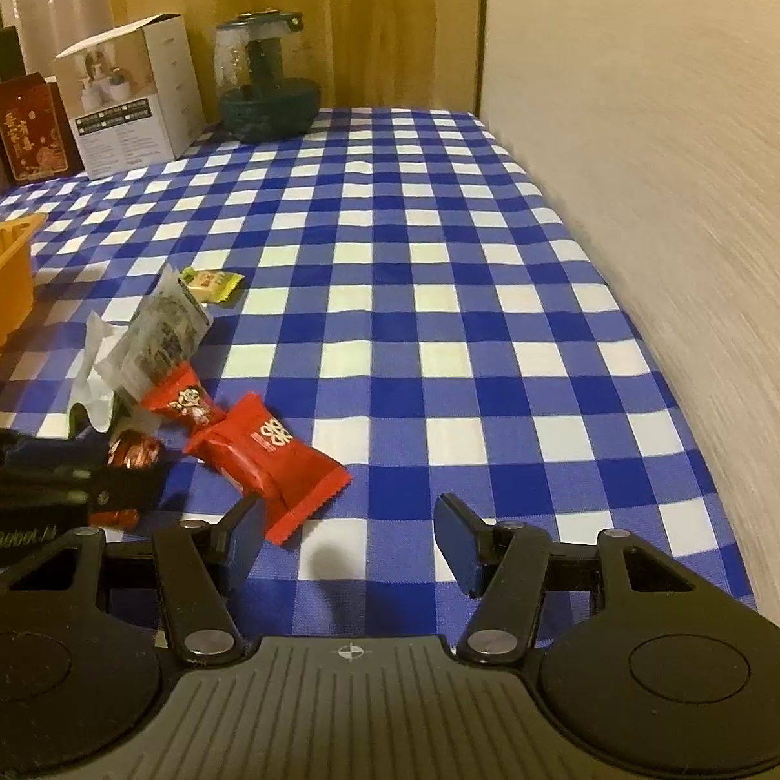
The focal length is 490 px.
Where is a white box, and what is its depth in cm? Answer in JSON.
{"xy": [130, 96], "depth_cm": 44.8}
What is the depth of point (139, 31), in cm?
39.0
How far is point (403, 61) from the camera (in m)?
0.55
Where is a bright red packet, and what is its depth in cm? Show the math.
Position in the image: (248, 446)
Opposite edges: (224, 418), (314, 512)
Apparent span = √((314 − 224)² + (512 − 418)²) = 130 px
True span ≈ 5.8 cm
Distance from the camera = focal length × true span / apparent span = 490 × 5.8 / 130 = 21.9 cm
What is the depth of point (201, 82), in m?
0.56
